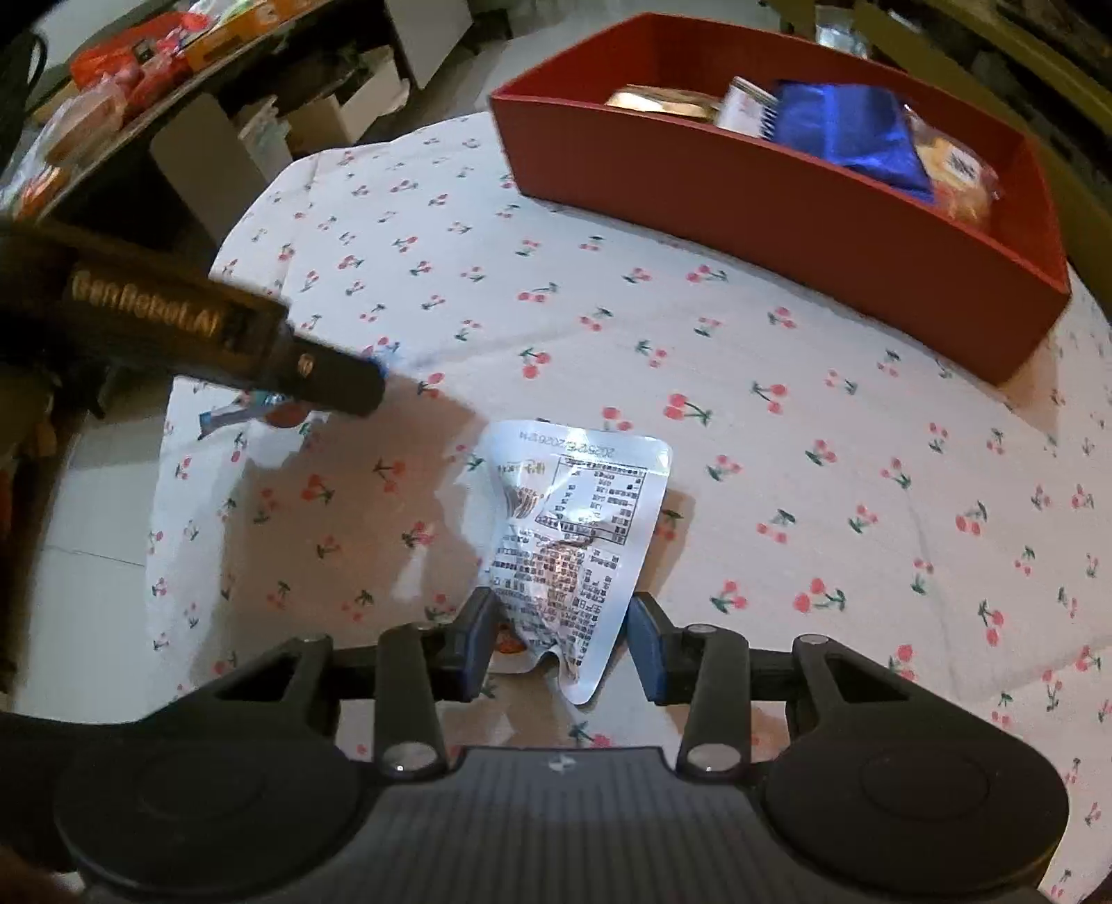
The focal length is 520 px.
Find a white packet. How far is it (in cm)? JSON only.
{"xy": [584, 494], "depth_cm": 15.6}
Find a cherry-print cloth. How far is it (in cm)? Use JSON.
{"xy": [855, 491], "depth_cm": 17.4}
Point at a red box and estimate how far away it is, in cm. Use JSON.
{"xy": [978, 296], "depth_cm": 15.2}
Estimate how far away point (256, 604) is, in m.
0.190
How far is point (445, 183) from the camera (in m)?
0.293
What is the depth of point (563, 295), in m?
0.232
